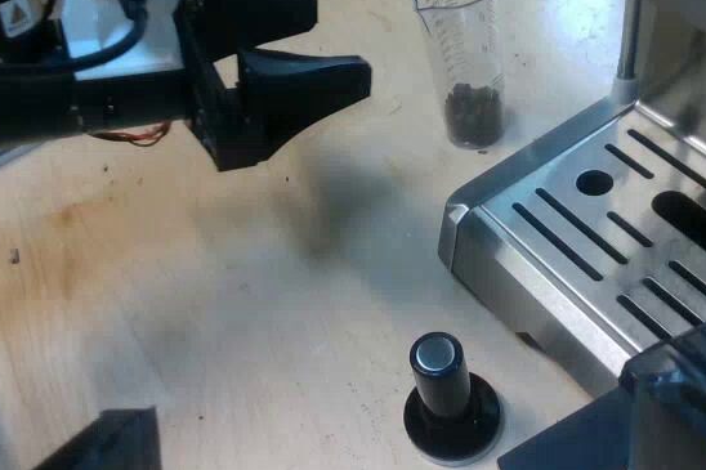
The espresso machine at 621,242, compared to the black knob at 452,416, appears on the right side in the image.
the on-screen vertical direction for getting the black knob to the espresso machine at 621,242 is up
